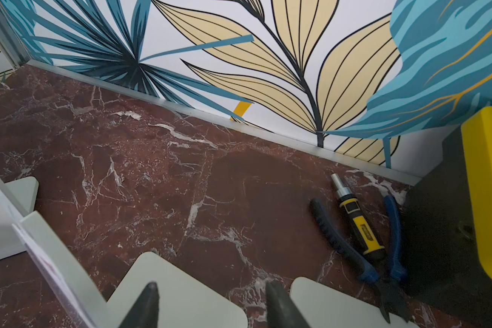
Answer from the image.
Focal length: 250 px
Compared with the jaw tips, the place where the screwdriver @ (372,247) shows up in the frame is higher.
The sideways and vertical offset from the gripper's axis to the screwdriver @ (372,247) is 19.7 cm right and 15.2 cm down.
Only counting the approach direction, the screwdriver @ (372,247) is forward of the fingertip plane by 17.0 cm.
